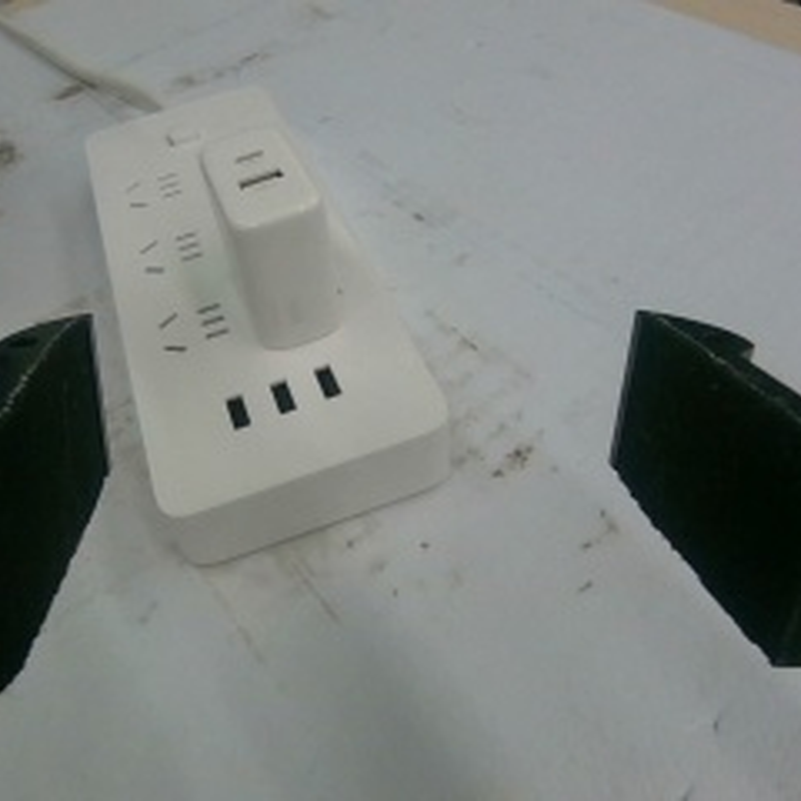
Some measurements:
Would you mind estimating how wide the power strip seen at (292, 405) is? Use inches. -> 3.3
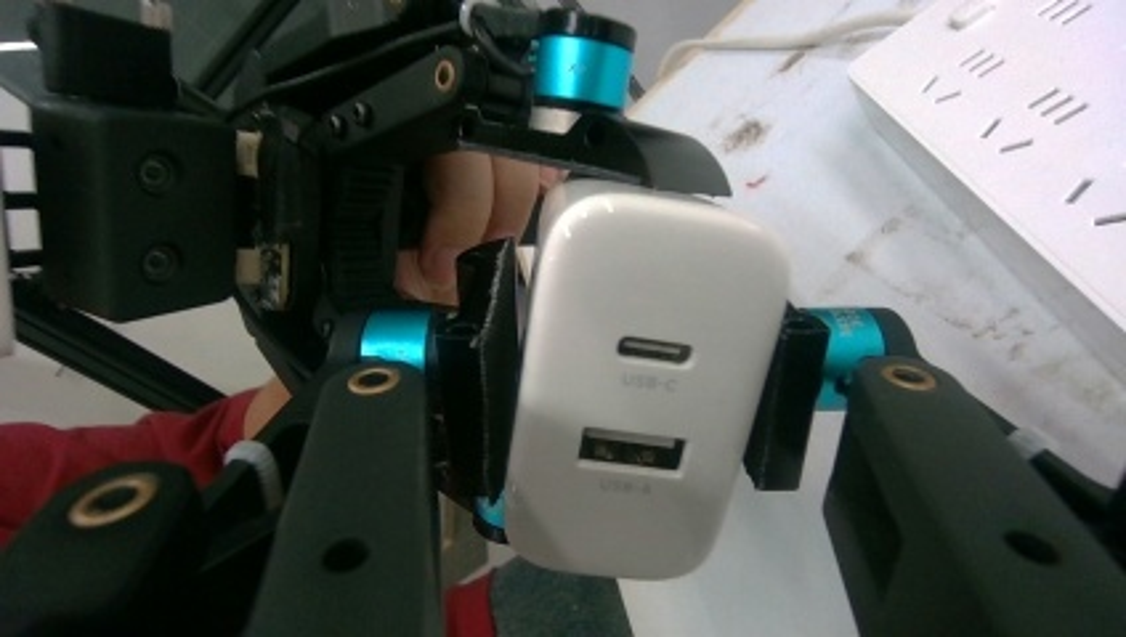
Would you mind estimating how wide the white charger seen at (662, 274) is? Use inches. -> 1.3
